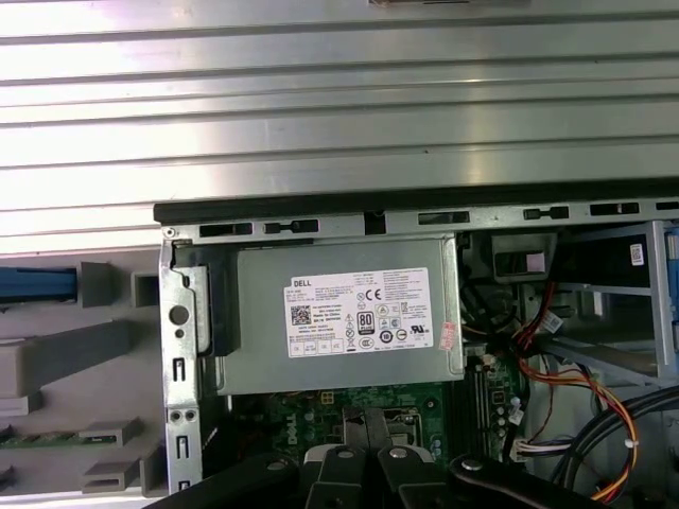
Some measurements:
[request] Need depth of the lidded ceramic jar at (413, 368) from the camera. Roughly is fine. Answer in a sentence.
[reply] I don't see the lidded ceramic jar anywhere in the frame.
[request] Do you have the power supply in sight?
[reply] Yep
